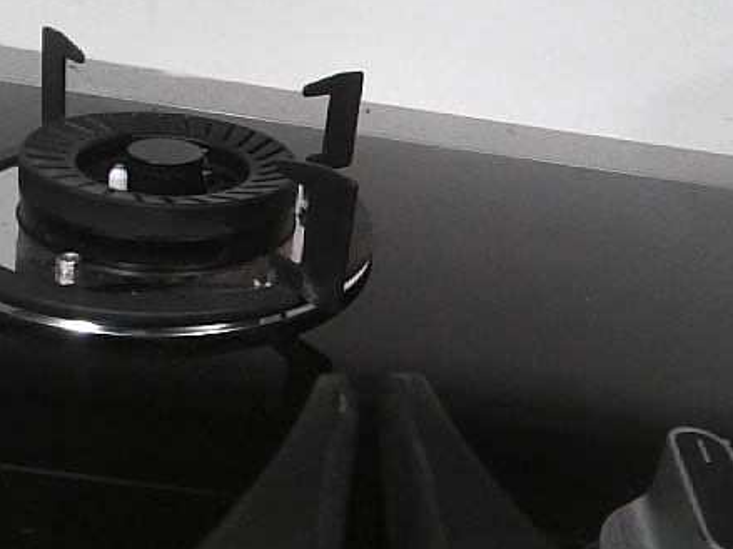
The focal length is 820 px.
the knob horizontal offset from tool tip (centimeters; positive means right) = +7.0
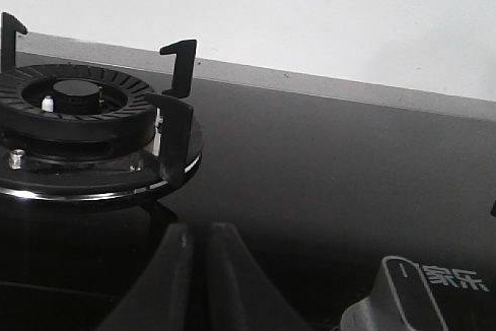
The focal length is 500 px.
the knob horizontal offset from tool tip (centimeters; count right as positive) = +7.4
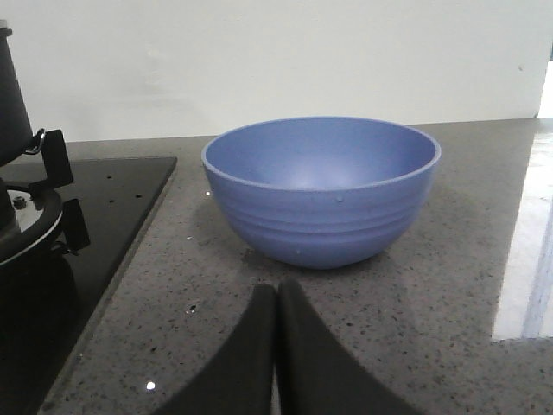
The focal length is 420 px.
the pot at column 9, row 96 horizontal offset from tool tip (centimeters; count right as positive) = -18.3
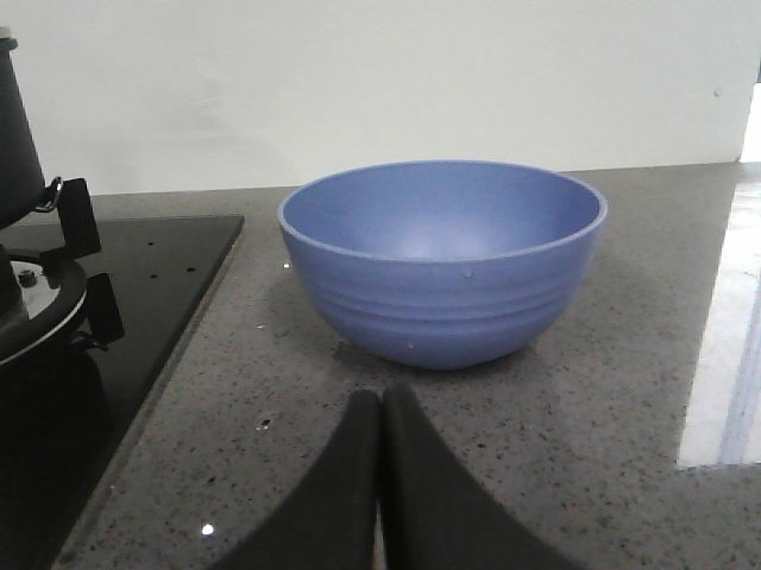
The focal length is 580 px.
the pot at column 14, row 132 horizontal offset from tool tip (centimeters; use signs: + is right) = -18.3
